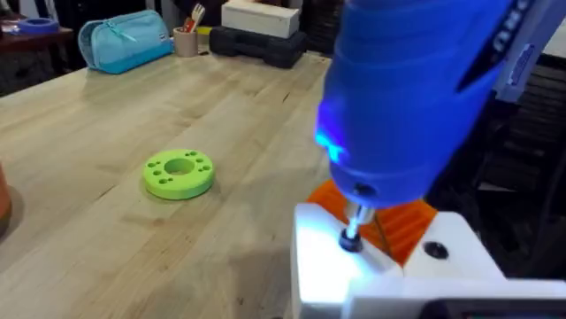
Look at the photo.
Please identify which of the teal pouch seen at (x=124, y=40) and the point at (x=157, y=167) is nearest the camera.
the point at (x=157, y=167)

Distance of the screwdriver seen at (x=416, y=97) from the lens (cm)? A rough figure will do.
10 cm

Please estimate how far the screwdriver seen at (x=416, y=97) lies from the point at (x=406, y=34). Report lengths in cm. A rough figure will do.
2 cm

Which of the point at (x=116, y=32) and the point at (x=91, y=299) is the camera farther from?
the point at (x=116, y=32)

Give me the depth of the point at (x=79, y=91). Report lengths in cm. A rough figure will do.
63 cm

dist the point at (x=157, y=167) to the teal pouch seen at (x=124, y=40) (cm)? A rough figure will do.
45 cm

The point at (x=406, y=34) is how far from the camera (cm)? A rough figure will do.
10 cm

